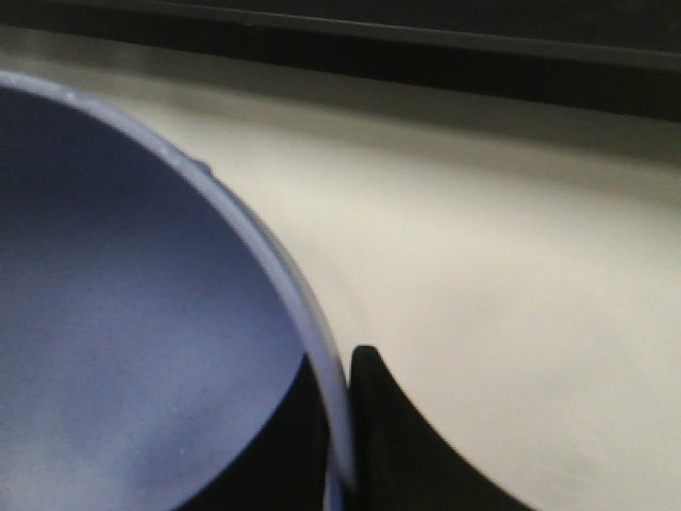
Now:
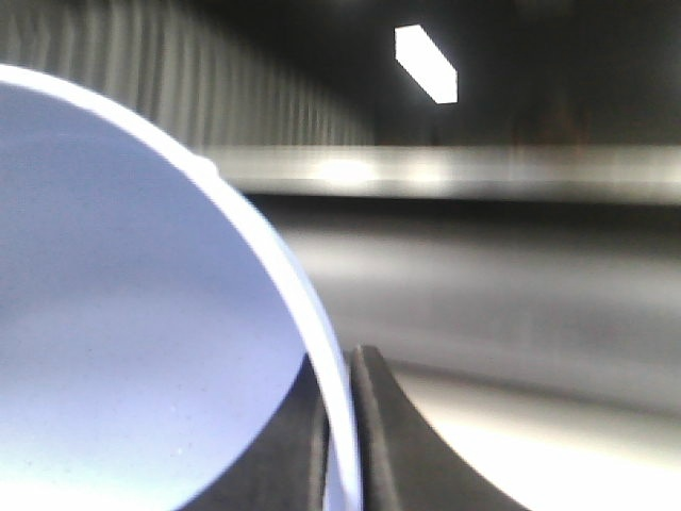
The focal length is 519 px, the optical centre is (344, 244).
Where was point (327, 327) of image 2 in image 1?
moved
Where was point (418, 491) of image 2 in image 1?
on the gripper
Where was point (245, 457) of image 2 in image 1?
on the gripper
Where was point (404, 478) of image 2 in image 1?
on the gripper
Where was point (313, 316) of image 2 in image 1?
moved
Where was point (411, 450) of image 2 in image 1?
on the gripper
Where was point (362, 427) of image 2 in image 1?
on the gripper
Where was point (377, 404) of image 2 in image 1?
on the gripper
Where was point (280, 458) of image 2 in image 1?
on the gripper
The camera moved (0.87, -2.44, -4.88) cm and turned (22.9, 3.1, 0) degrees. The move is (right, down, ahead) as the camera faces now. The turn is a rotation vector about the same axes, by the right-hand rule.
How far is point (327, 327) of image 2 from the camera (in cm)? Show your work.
Match in image 1: it moved, so can't triangulate
Depth by eye ≈ 9.9 cm
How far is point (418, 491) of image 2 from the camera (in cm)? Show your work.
Match in image 1: it moves with the camera, so can't triangulate
Depth by eye ≈ 6.4 cm
